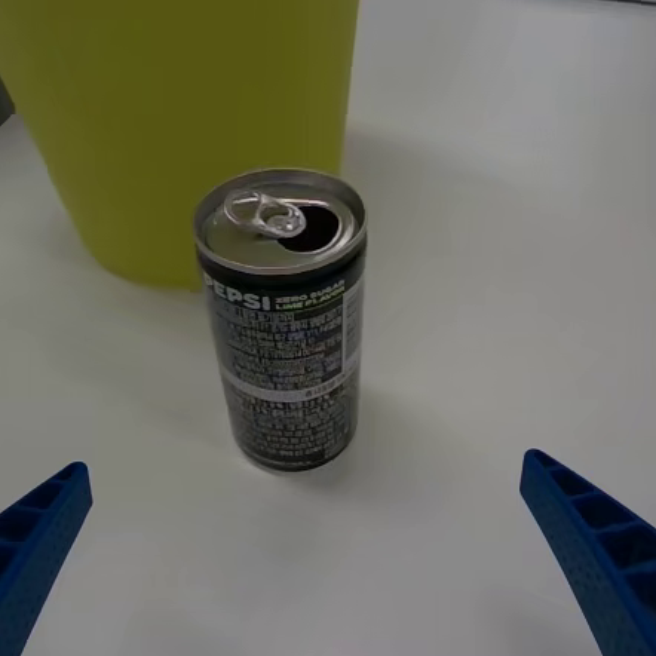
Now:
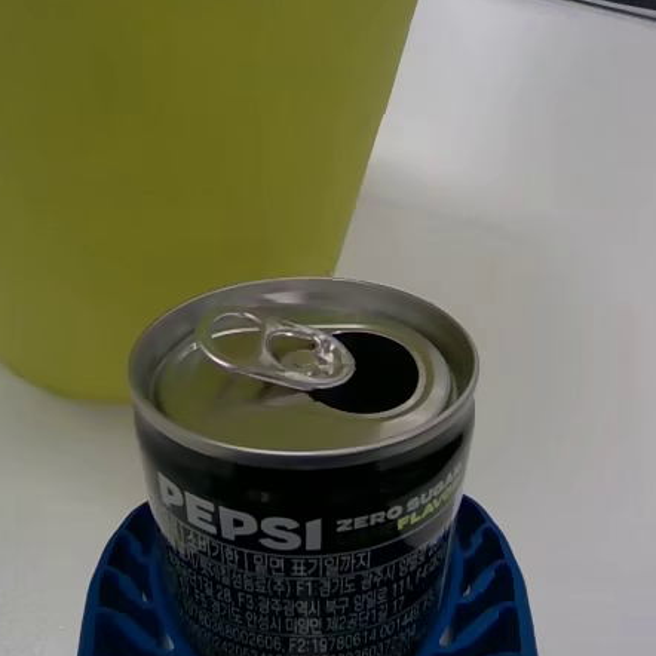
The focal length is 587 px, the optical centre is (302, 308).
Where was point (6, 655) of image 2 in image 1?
[96, 411]
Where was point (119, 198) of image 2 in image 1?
[162, 123]
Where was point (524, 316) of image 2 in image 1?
[485, 234]
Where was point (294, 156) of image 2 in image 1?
[270, 96]
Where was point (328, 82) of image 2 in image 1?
[285, 45]
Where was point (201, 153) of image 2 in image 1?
[208, 92]
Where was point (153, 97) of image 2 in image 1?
[176, 56]
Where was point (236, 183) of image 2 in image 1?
[233, 113]
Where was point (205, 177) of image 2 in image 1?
[213, 108]
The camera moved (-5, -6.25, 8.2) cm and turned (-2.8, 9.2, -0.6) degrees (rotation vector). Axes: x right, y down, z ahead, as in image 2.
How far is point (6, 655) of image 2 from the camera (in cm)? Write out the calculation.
Match in image 1: (96, 411)
Lens distortion: too large to triangulate
Estimated depth ≈ 15.7 cm
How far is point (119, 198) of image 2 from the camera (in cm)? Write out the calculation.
Match in image 1: (162, 123)
Lens distortion: small
With the camera's turn undone = (162, 123) rotated by (2.8, -9.2, 0.6) degrees = (56, 78)
Shift in y = 78 - 198 = -120 px
Pixels from centre = 78 - 308 = -230 px
Depth = (focal length · move down - pixels from centre · move ahead) / shift = (587 · (-6.25) - (-230) · 8.2) / (-120) = (-3668.75 - (-1886)) / (-120) = -1782.75 / (-120) = 14.9 cm
